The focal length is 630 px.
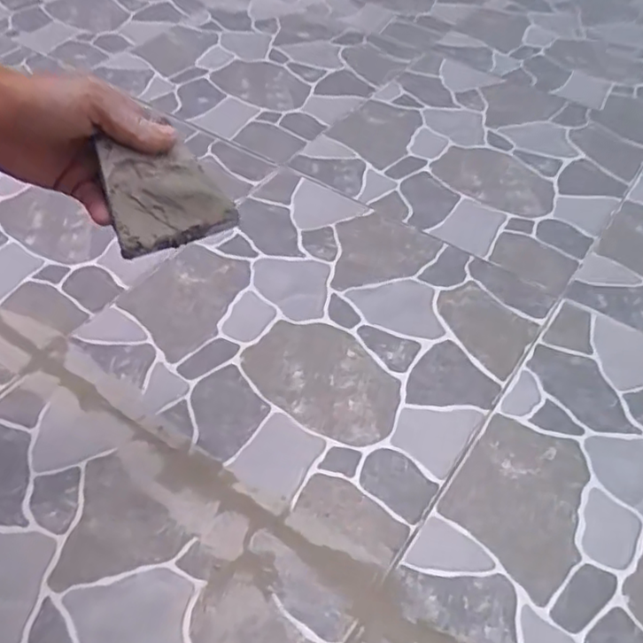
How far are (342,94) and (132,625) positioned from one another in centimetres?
77.7

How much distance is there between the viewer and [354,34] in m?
1.052

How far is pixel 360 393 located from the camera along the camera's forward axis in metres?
0.633

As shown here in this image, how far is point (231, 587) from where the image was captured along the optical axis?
1.679 feet

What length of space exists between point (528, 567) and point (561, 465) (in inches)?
4.39

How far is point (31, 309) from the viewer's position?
69.1 cm

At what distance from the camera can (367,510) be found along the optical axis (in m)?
0.556

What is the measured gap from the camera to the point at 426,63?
1.092m

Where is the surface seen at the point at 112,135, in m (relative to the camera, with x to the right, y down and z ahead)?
(-0.141, -0.125, 0.426)

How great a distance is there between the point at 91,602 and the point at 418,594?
0.855 ft

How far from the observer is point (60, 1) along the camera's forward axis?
1.182m

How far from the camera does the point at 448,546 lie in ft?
1.760

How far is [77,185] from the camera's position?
1.499 ft

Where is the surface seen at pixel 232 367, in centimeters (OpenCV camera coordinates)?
(-9.1, 4.7, 64.7)

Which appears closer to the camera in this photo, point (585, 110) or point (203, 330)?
point (203, 330)

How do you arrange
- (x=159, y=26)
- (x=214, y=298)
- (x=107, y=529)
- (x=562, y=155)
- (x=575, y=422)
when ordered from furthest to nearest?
(x=159, y=26)
(x=562, y=155)
(x=214, y=298)
(x=575, y=422)
(x=107, y=529)

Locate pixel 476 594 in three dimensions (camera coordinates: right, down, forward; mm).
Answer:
(126, 222, 512)

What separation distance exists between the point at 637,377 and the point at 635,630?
0.842 feet

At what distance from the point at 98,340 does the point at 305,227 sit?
280 millimetres

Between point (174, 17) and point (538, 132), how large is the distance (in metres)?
0.686

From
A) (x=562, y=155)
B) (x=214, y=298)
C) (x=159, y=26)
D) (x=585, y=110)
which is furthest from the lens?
(x=159, y=26)

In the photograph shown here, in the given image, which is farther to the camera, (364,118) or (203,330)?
(364,118)
